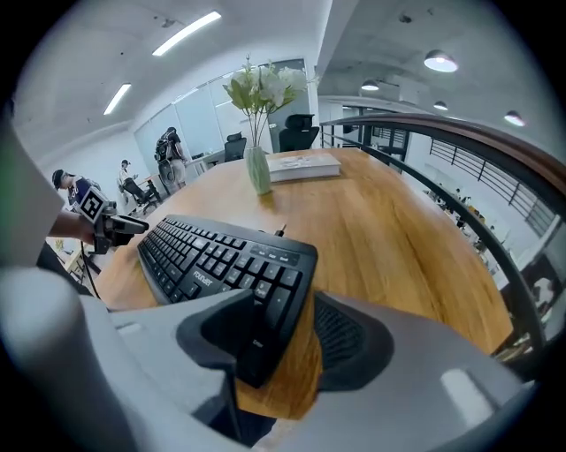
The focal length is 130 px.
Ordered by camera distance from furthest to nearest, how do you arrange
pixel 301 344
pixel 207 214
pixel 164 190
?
pixel 164 190
pixel 207 214
pixel 301 344

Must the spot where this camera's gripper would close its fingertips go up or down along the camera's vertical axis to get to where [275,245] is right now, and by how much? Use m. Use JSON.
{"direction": "up", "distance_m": 0.029}

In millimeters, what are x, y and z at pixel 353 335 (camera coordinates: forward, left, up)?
(51, -34, -56)

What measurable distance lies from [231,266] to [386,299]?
0.186 m

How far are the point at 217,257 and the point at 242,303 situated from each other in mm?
97

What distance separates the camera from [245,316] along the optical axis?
0.262 ft

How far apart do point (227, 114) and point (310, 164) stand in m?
3.191

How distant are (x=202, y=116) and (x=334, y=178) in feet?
12.040

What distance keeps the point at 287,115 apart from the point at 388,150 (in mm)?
5053

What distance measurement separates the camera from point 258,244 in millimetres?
156

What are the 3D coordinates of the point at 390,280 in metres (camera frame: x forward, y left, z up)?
(0.137, -0.134, -0.071)

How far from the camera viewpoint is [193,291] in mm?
125

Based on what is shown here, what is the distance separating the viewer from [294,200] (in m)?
0.310

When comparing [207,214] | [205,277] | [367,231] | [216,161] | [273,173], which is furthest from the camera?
[216,161]

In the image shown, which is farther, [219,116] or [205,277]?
[219,116]

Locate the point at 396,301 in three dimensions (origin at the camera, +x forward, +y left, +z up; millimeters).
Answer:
(115, -130, -90)

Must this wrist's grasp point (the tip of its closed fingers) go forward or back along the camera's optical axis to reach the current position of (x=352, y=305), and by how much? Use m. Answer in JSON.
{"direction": "back", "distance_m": 0.041}

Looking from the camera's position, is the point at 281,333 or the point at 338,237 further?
the point at 338,237

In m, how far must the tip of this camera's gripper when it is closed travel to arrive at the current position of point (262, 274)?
0.025

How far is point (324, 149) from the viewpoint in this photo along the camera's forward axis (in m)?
0.724

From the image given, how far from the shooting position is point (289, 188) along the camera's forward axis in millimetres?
365

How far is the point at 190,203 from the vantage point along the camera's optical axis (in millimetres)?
413

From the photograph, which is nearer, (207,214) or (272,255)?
(272,255)

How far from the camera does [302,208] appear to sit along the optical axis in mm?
281

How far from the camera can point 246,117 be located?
2318mm

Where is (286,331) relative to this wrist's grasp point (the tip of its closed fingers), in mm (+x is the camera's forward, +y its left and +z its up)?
(-21, -8, -28)

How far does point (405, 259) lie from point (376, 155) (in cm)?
83.2
